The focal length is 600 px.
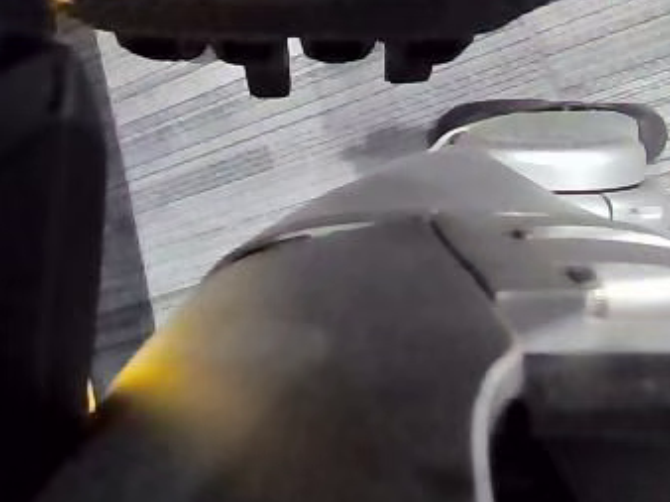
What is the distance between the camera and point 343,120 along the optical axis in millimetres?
619

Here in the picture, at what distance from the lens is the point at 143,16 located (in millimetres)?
63

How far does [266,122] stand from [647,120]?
352mm

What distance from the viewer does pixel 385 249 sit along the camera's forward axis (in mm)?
66

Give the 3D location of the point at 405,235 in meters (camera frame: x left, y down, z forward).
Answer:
(-0.008, -0.002, 0.069)

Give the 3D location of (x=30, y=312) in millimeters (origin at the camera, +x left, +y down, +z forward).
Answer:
(26, 6, 50)

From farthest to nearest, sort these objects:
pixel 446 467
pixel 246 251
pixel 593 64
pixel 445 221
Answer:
1. pixel 593 64
2. pixel 246 251
3. pixel 445 221
4. pixel 446 467

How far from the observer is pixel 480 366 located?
2.17 inches

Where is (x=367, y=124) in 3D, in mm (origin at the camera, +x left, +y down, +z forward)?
(-34, -128, 612)

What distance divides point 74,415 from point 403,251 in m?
0.04

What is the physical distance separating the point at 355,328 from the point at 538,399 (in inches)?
0.60

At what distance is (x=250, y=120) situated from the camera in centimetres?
65.0

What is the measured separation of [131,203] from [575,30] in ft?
1.65

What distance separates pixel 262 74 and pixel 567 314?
6.4 cm

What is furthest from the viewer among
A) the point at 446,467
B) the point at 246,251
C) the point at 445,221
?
the point at 246,251

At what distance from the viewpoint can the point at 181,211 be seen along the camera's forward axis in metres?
0.69

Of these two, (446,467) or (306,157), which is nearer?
(446,467)

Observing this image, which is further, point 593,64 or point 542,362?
point 593,64

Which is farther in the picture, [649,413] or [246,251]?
[246,251]

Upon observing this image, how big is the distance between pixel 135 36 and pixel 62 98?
0.088 feet

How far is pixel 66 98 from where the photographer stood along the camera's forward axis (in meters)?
0.05

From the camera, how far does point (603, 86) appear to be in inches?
21.69

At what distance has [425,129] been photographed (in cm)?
59.6
